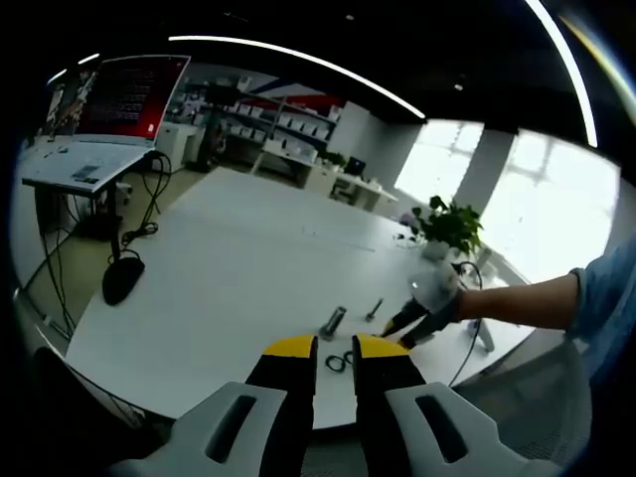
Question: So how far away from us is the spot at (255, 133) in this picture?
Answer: 4868 millimetres from the camera.

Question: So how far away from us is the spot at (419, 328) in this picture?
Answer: 318 millimetres from the camera.

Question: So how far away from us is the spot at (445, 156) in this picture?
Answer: 3299 millimetres from the camera.

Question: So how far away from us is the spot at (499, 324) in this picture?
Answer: 671 millimetres from the camera.

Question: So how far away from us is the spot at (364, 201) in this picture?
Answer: 3650 millimetres from the camera.

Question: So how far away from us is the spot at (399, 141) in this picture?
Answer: 4818 millimetres from the camera.

